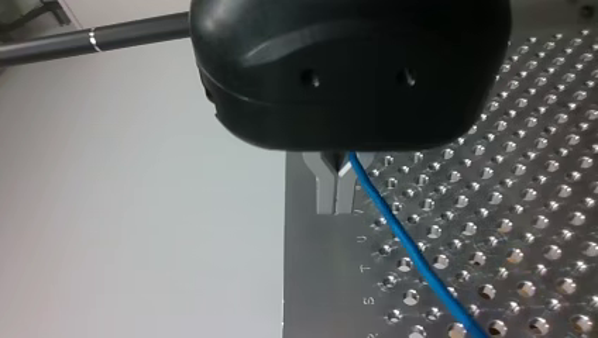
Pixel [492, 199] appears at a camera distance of 10.5 in.
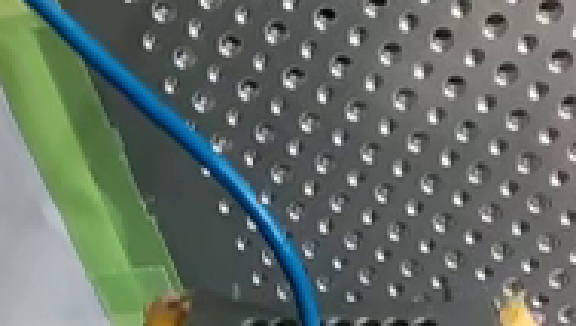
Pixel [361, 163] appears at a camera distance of 15.0 in.
